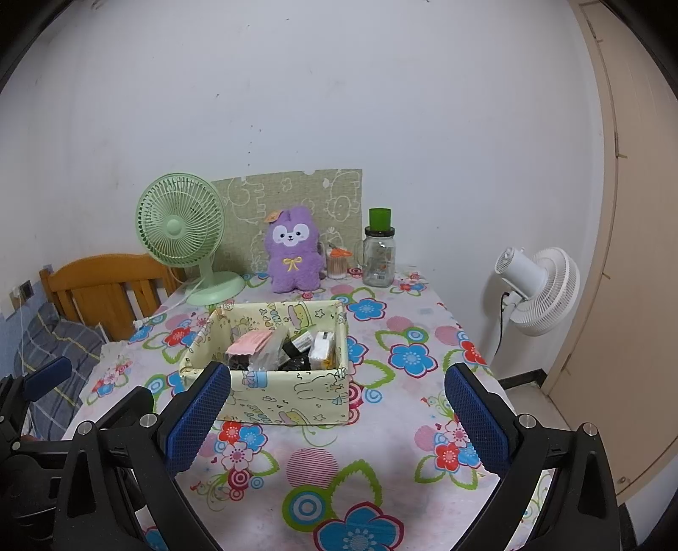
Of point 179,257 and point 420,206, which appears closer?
point 179,257

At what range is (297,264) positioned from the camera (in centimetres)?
61.1

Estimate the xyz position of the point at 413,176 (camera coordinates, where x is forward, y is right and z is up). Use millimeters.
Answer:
(653, 213, 316)

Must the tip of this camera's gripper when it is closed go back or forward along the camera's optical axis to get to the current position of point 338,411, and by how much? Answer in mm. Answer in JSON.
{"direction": "forward", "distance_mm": 151}

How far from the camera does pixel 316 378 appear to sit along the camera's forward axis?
253 mm

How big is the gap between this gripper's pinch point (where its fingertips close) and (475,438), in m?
0.076

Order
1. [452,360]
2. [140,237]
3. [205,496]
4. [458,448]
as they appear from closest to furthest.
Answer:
[205,496], [458,448], [452,360], [140,237]

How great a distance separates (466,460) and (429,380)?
14.3 cm

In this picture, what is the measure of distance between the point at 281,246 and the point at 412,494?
1.852 feet

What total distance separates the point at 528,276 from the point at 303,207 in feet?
2.170

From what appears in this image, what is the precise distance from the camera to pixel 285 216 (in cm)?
65.3

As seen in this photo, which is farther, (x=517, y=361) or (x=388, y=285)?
(x=517, y=361)

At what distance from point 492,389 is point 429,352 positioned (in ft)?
0.424

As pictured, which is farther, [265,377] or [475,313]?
[475,313]

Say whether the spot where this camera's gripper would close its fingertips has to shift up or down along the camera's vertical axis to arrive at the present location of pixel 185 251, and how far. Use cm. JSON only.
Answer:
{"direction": "up", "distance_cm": 12.1}

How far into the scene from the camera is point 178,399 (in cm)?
7.6

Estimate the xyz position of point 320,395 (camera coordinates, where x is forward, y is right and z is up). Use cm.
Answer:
(26.4, -1.7, -11.2)

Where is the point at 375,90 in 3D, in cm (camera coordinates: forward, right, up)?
(54.0, 10.2, 53.2)

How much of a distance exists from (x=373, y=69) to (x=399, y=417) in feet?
2.571

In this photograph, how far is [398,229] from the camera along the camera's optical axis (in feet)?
2.360

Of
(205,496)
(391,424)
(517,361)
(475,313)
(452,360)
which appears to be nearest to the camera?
(205,496)

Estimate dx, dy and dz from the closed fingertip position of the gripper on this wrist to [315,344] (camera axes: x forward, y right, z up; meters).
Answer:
(0.192, -0.027, -0.032)

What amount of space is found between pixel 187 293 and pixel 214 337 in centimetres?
35.9

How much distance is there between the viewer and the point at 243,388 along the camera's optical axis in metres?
0.254

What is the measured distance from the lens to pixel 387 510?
192mm

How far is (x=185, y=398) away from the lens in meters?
0.078

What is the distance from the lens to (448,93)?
535 millimetres
